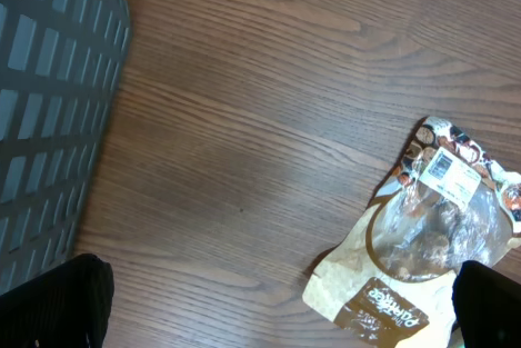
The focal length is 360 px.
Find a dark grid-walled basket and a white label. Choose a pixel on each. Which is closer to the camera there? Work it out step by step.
Dark grid-walled basket: pixel (28, 25), depth ~ 18.0 cm
White label: pixel (450, 177), depth ~ 34.8 cm
Depths: 18.0 < 34.8
Answer: dark grid-walled basket
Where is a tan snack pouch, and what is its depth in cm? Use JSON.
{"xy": [458, 209], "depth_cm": 34.4}
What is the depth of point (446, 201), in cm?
34.7
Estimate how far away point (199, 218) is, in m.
0.37
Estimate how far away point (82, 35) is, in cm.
24.3
